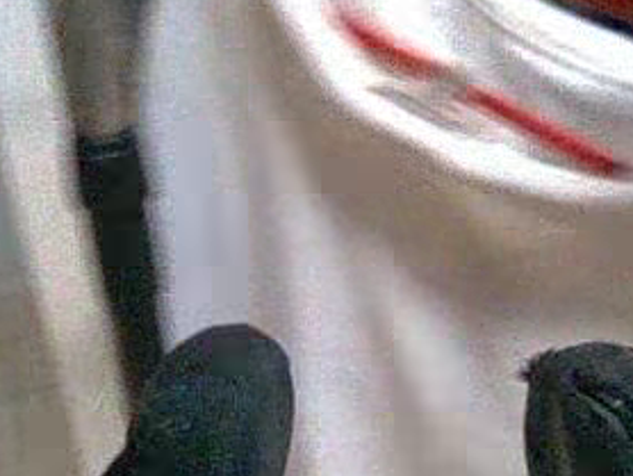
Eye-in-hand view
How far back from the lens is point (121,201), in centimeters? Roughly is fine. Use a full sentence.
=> Looking through the camera, point (121,201) is about 35 cm away.
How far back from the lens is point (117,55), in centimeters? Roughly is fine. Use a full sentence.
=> Looking through the camera, point (117,55) is about 33 cm away.
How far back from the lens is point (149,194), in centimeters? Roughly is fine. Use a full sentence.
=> Looking through the camera, point (149,194) is about 35 cm away.
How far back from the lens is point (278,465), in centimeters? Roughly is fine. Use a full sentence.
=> Looking through the camera, point (278,465) is about 9 cm away.
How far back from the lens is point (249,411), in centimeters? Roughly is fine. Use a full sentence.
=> Looking through the camera, point (249,411) is about 8 cm away.
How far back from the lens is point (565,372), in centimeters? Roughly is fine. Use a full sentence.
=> Looking through the camera, point (565,372) is about 8 cm away.
